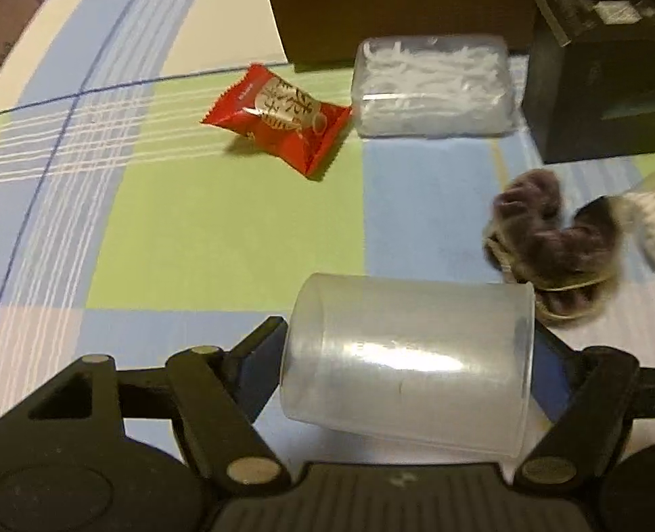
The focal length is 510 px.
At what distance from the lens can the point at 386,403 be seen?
135mm

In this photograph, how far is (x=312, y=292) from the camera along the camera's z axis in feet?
0.50

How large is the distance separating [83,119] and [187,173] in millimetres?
116

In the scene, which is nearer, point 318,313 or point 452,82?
point 318,313

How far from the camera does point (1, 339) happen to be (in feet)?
0.80

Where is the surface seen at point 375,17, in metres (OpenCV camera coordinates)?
(0.025, -0.141, 0.262)

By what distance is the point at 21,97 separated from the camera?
35.4cm

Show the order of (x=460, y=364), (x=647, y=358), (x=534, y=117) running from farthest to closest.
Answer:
(x=534, y=117), (x=647, y=358), (x=460, y=364)

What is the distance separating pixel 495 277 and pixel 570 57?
0.10m

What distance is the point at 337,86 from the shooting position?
291 millimetres

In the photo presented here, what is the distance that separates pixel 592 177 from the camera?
22.7cm

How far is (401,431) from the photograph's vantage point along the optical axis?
13.4cm

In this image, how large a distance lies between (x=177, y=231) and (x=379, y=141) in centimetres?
11.8

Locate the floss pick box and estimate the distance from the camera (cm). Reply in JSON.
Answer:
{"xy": [431, 85], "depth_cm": 24.9}

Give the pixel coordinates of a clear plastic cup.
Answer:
(406, 376)

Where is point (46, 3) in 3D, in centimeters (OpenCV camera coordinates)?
(-31.6, -26.4, 42.8)

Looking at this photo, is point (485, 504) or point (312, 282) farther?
point (312, 282)

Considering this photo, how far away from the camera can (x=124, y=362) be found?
0.742ft

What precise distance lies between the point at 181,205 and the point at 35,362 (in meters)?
0.12
